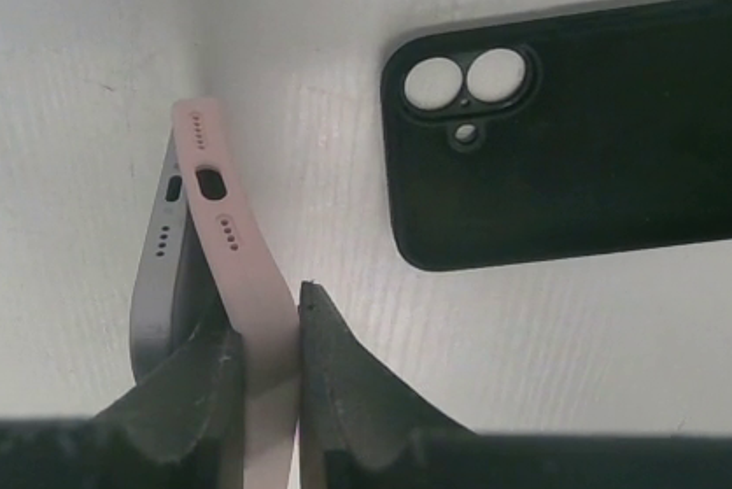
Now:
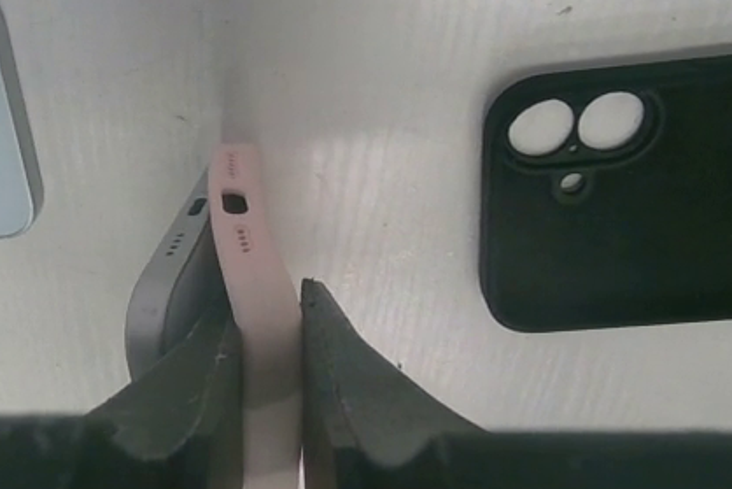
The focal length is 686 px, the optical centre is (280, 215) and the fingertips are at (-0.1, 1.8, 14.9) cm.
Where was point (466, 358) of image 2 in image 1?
[388, 298]
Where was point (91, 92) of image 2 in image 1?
[26, 67]
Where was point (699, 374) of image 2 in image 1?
[597, 303]
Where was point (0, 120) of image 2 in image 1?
out of view
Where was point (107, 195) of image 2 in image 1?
[49, 161]
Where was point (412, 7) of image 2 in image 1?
out of view
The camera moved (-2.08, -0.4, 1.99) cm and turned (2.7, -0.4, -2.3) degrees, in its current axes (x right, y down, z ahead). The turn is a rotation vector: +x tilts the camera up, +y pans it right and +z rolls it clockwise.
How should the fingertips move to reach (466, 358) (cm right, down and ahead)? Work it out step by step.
Match in image 1: (388, 298)
Lens distortion: small
Without the rotation = (388, 298) rotated by (-2.7, 0.4, 2.3) degrees = (390, 336)
Shift in x = 390 − 466 = -76 px
Pixels from centre = 390 − 280 = 110 px
Depth = (focal length × move right − pixels from centre × move ahead) ÷ shift = (686 × (-2.08) − 110 × 1.99) ÷ (-76) = (-1426.88 − 218.9) ÷ (-76) = -1645.78 ÷ (-76) = 21.7 cm
Right of the camera = (x − centre x) × depth ÷ focal length = (466 − 280) × 21.7 ÷ 686 = 5.9 cm
Down from the camera = (y − centre y) × depth ÷ focal length = (358 − 215) × 21.7 ÷ 686 = 4.5 cm
Offset = (right, down, depth) − fingertips = (5.9, 4.5, 21.7) − (-0.1, 1.8, 14.9) = (6.0, 2.7, 6.8) cm
Between the fingers? no
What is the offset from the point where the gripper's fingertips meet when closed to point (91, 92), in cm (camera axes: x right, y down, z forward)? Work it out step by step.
Match in image 1: (26, 67)
Lens distortion: small
Without the rotation = (26, 67) rotated by (-2.7, 0.4, 2.3) degrees = (39, 91)
Shift in x = 39 − 91 = -52 px
Pixels from centre = 39 − 280 = -241 px
Depth = (focal length × move right − pixels from centre × move ahead) ÷ shift = (686 × (-2.08) − (-241) × 1.99) ÷ (-52) = (-1426.88 − (-479.59)) ÷ (-52) = -947.29 ÷ (-52) = 18.2 cm
Right of the camera = (x − centre x) × depth ÷ focal length = (91 − 280) × 18.2 ÷ 686 = -5.0 cm
Down from the camera = (y − centre y) × depth ÷ focal length = (92 − 215) × 18.2 ÷ 686 = -3.3 cm
Offset = (right, down, depth) − fingertips = (-5.0, -3.3, 18.2) − (-0.1, 1.8, 14.9) = (-4.9, -5.1, 3.3) cm
Between the fingers? no
